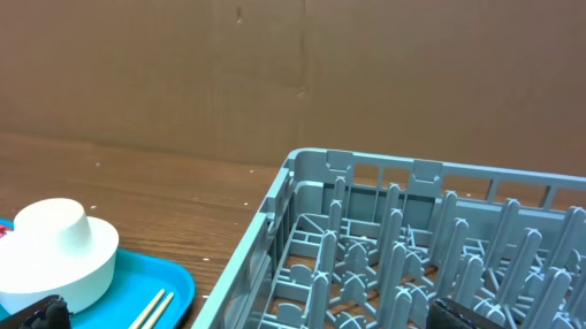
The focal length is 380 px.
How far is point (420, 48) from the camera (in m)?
0.505
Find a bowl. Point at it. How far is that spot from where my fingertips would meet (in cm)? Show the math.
Where the fingertips would meet: pixel (245, 317), depth ~ 9.5 cm
Bowl: pixel (51, 258), depth ~ 32.1 cm
Ahead = object depth - fingertip depth = 32.1 - 9.5 = 22.6 cm
Right of the fingertips ~ -16.8 cm
Down from the fingertips ~ 3.3 cm
Total distance = sqrt(ahead**2 + right**2 + down**2) = sqrt(22.6**2 + (-16.8)**2 + 3.3**2) = 28.4 cm
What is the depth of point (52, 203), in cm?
35.0
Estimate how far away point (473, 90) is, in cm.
50.6
